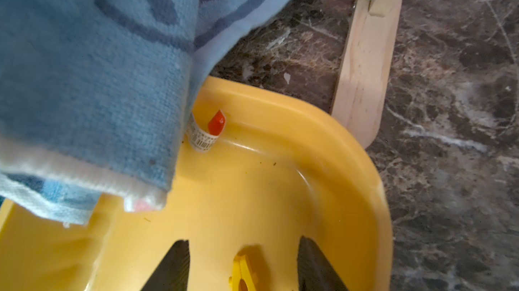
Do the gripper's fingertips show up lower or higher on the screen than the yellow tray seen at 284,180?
lower
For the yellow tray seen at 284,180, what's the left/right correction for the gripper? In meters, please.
right by 0.028 m
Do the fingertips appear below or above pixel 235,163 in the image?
below
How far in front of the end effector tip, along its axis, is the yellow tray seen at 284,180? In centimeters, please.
5.8 cm
